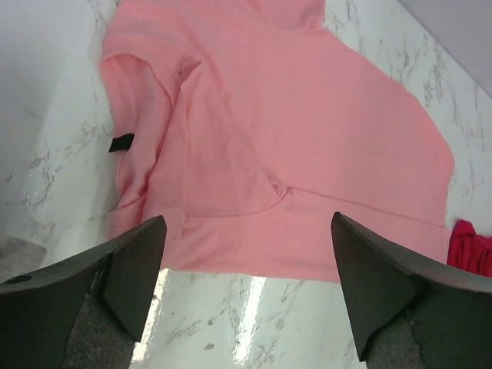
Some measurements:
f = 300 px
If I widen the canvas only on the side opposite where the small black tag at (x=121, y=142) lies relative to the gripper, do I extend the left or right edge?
right
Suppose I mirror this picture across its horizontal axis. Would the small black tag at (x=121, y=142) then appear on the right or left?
left
